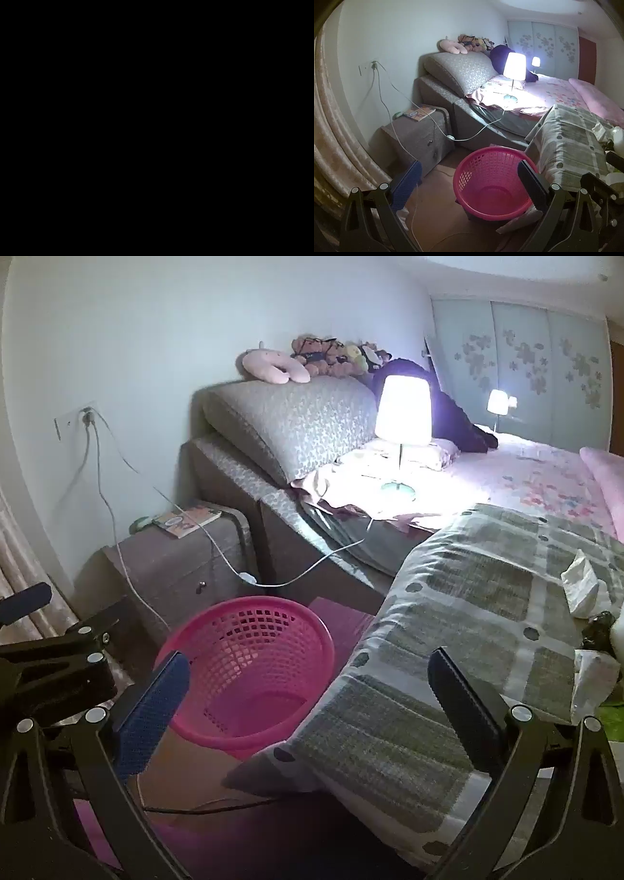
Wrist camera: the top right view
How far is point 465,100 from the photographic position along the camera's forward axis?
915 millimetres

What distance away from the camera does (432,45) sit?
0.957 meters

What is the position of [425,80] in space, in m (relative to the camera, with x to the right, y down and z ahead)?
(-0.375, -0.415, 0.930)

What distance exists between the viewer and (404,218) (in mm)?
560

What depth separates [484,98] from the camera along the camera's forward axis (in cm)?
89.7

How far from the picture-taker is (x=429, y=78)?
951mm

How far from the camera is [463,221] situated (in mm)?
600

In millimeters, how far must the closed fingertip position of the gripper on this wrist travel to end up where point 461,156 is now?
951

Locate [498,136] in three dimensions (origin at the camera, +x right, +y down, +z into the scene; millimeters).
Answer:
(203, 52, 810)

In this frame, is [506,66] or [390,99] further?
[390,99]

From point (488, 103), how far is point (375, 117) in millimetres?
881

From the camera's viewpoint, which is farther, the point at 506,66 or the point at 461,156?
the point at 461,156

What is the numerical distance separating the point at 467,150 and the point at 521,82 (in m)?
0.893

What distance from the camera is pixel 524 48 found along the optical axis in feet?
8.710

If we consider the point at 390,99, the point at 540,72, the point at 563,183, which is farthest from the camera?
the point at 540,72

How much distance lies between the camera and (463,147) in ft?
3.640

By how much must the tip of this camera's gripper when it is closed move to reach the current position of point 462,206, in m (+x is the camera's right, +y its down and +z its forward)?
(-0.012, 0.123, 0.077)

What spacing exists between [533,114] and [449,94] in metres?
0.645

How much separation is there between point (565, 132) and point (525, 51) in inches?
141.79

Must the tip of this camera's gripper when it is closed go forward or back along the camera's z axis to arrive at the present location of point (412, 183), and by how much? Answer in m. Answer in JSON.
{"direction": "back", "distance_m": 0.047}

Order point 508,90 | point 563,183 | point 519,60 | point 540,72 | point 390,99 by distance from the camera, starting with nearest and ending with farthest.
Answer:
point 563,183, point 519,60, point 390,99, point 508,90, point 540,72

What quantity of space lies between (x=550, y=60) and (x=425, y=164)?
3819 millimetres

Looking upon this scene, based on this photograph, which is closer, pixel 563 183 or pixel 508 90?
pixel 563 183

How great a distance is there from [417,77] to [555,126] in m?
1.094

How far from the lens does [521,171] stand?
100 mm

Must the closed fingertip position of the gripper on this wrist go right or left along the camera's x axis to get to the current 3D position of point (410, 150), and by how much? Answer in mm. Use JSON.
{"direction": "left", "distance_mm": 375}

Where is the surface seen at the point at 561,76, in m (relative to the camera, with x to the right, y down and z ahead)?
(2.681, -1.522, 2.445)
